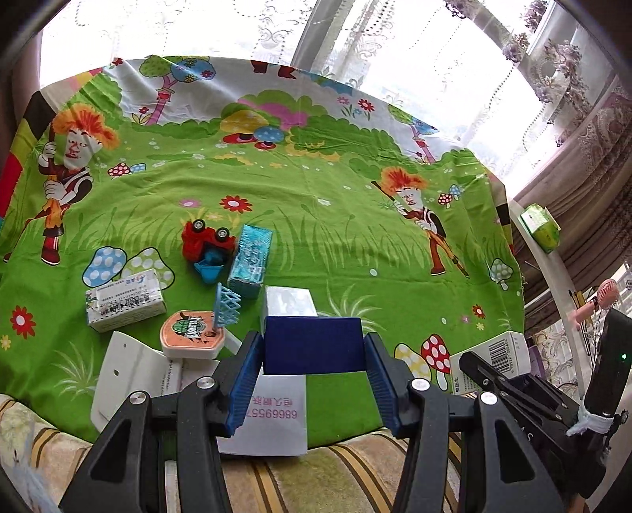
range the green cartoon cloth at <336, 221> to the printed medicine box at <125, 306> (m):
0.268
deeper of the dark blue box at <313, 344> and the red toy truck at <205, 241>:
red toy truck
nearer of the green cartoon cloth at <336, 221> and the printed medicine box at <125, 306>:
printed medicine box
spatial distance the teal packet at <251, 261> to the spot at pixel <175, 217> (m):
0.117
